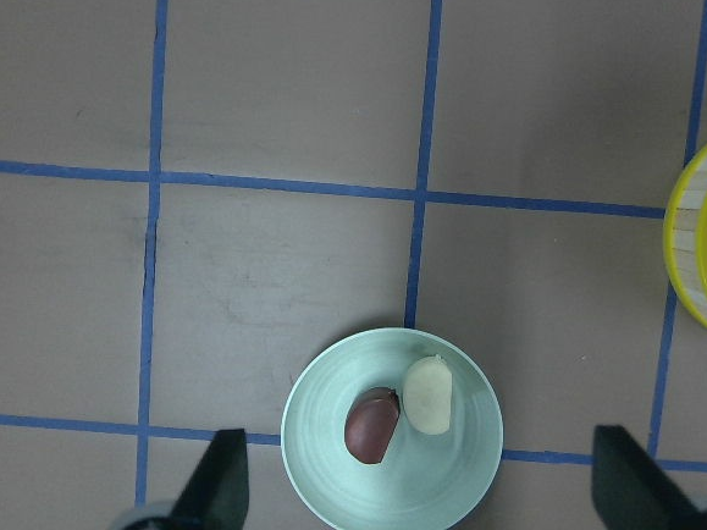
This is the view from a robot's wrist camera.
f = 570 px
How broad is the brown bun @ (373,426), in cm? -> 4.2 centimeters
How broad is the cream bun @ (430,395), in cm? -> 4.5 centimeters
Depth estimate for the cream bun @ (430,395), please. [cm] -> 50.6 centimeters
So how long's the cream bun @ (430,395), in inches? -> 2.7 inches
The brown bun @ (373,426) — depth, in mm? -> 491 millimeters
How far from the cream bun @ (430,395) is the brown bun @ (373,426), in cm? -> 5.8 centimeters
